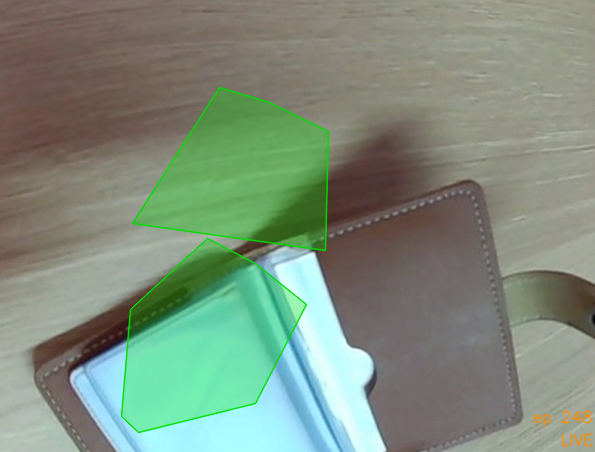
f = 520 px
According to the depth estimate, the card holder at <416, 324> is 17.2 cm from the camera.
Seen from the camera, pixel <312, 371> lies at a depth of 17.1 cm.
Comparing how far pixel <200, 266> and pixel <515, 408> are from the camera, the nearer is pixel <200, 266>.
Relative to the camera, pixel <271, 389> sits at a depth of 16.4 cm.
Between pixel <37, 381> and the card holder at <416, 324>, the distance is 12.6 cm.
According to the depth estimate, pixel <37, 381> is 13.6 cm from the camera.
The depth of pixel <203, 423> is 15.5 cm.
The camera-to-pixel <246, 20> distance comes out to 15.3 cm.
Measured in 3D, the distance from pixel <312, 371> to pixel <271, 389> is 1.6 cm.
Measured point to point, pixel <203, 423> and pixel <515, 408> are 12.2 cm apart.
